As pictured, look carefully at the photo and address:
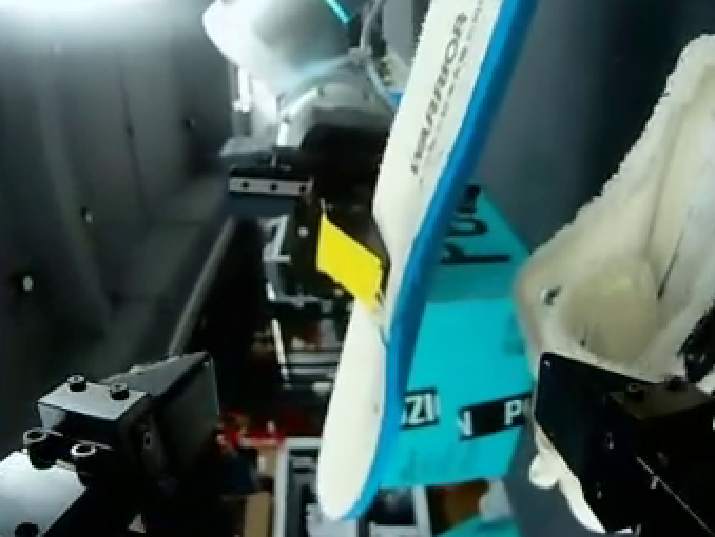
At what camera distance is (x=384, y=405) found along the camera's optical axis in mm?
124

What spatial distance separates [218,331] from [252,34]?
4.452 meters

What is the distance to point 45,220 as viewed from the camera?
2.668 m

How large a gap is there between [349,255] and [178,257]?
15.495 ft

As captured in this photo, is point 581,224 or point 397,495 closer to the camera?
point 581,224

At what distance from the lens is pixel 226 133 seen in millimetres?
5476

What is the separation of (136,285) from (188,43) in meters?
2.882

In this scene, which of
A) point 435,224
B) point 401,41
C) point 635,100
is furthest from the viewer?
point 401,41

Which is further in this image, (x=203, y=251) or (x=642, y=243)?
(x=203, y=251)

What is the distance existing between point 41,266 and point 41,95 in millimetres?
1218

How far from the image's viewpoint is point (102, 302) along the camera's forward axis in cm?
350.4

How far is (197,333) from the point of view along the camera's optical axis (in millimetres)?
4200

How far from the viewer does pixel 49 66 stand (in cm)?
240.3

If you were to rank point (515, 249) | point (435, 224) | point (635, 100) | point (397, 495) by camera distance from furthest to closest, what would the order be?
point (397, 495)
point (515, 249)
point (635, 100)
point (435, 224)

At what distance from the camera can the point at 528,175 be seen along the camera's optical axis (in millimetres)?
411

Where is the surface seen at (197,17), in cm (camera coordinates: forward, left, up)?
(436.6, 192.4, 286.2)

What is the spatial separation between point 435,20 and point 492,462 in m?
0.491

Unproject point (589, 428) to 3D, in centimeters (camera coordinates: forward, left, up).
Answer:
(7.8, -4.6, -3.4)

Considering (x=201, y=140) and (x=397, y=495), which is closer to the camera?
(x=397, y=495)

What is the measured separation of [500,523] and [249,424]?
1.626 meters

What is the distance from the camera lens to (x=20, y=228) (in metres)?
2.392

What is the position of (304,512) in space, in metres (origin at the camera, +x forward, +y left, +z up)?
(2.194, 0.297, -1.363)

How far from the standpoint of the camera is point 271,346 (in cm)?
442.6
